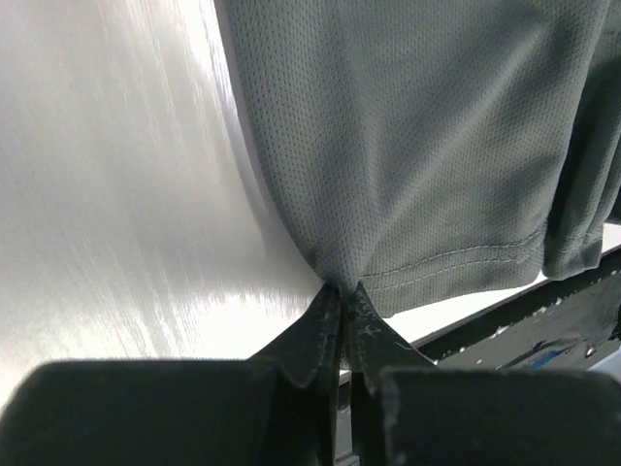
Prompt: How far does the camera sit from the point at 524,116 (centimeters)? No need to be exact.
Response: 15 centimeters.

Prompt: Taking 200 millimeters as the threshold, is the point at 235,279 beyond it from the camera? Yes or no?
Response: No.

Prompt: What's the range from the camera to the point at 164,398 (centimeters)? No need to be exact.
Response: 3 centimeters.

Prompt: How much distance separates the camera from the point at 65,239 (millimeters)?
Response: 104 millimeters.

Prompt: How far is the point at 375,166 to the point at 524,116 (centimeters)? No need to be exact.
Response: 6 centimeters.

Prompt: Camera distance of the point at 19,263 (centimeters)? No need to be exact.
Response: 10 centimeters.

